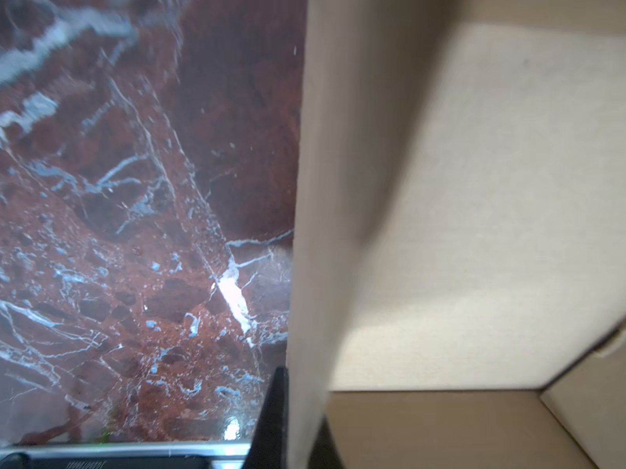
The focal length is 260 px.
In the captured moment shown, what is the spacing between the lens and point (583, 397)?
0.135 m

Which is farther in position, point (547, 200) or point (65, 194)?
point (65, 194)

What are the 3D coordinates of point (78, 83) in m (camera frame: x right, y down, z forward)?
(-0.092, -0.056, 0.097)

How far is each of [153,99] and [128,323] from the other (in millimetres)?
117

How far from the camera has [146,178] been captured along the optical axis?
112mm

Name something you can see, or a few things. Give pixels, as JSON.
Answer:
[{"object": "dark bar", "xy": [85, 463]}]

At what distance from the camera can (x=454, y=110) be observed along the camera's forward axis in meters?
0.073

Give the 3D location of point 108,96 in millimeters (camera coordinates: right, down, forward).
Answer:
(-82, -51, 99)

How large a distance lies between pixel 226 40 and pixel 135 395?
0.674 ft

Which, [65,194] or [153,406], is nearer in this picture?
[65,194]

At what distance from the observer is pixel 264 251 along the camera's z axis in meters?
0.126

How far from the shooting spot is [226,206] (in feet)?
0.383

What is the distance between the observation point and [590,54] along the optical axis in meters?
0.069

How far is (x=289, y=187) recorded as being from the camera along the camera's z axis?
0.370 feet

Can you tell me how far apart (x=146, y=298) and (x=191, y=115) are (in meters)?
0.095

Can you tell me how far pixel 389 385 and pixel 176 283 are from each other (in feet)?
0.400

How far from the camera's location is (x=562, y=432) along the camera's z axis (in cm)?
14.2

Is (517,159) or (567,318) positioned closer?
(517,159)
